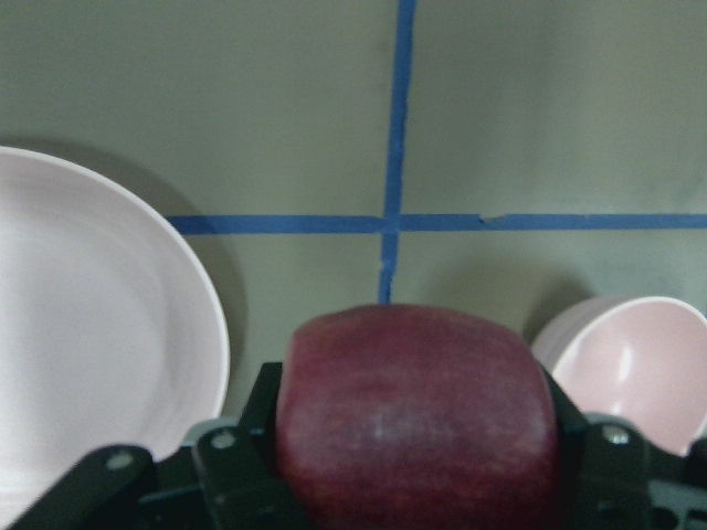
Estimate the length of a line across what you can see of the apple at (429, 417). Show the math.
Actual size ~ 6.3 cm
Opposite edges: (276, 417), (554, 417)
Apparent size = 554 - 276 = 278 px
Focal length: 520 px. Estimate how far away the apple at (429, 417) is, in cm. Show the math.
Depth = focal length * actual size / apparent size = 520 * 6.3 / 278 = 11.8 cm
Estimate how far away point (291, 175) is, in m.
0.27
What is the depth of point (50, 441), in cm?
25.6
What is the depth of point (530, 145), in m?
0.30
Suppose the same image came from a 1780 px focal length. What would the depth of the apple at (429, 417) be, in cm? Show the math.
Depth = focal length * actual size / apparent size = 1780 * 6.3 / 278 = 40.3 cm
